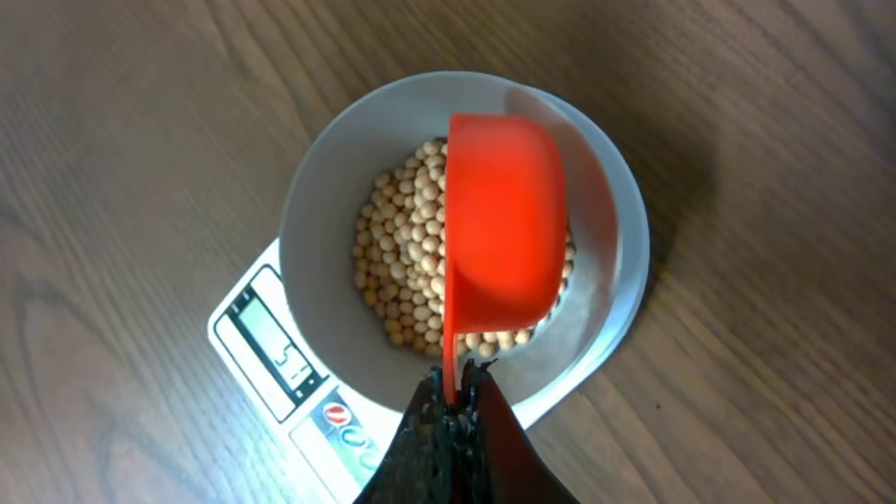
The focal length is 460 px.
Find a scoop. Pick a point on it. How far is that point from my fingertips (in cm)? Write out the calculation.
Where the fingertips would meet: at (442, 416), depth ≈ 9.5 cm
Scoop: at (506, 230), depth ≈ 10.6 cm
Ahead = object depth - fingertip depth = 10.6 - 9.5 = 1.1 cm
Right of the fingertips ≈ 1.5 cm
Down from the fingertips ≈ -3.9 cm
Total distance = √(ahead² + right² + down²) = √(1.1² + 1.5² + (-3.9)²) = 4.3 cm
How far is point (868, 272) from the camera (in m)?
0.194
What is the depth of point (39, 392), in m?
0.297
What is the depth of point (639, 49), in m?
0.223
